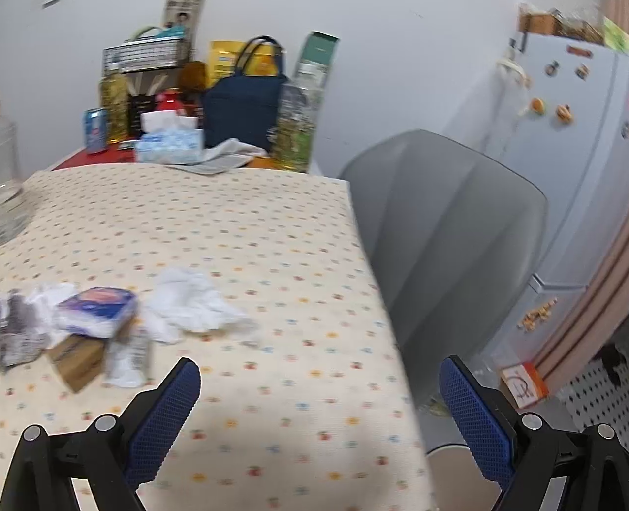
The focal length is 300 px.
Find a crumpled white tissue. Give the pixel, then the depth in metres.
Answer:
[193,300], 0.227 metres

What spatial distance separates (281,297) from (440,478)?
65.3cm

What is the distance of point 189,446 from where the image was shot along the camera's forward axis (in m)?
0.16

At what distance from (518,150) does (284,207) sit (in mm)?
933

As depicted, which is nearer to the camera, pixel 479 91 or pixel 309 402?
pixel 309 402

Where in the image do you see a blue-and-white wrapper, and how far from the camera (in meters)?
(97,307), 0.186 meters

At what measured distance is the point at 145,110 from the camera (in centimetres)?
70.3

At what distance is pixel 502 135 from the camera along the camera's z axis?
0.90m

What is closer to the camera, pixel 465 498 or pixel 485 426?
pixel 485 426

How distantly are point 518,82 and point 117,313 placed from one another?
1.29 meters

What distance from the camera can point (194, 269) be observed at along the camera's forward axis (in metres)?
0.31

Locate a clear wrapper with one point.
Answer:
(129,359)

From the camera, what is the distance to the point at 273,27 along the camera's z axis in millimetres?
761

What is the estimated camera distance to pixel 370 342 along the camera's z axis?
27.3 cm

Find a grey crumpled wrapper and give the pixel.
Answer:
(13, 332)

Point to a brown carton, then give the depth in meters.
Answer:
(77, 357), 0.163 meters

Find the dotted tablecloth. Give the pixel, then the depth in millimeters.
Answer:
(269, 266), 341 millimeters

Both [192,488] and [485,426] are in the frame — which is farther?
[192,488]

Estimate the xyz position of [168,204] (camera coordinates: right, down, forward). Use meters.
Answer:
(-0.221, -0.080, 0.417)

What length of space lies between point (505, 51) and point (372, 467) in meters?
1.36

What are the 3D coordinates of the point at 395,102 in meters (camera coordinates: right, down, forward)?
(0.284, -0.549, 0.953)

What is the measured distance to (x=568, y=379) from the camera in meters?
0.93

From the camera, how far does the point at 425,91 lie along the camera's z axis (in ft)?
3.07
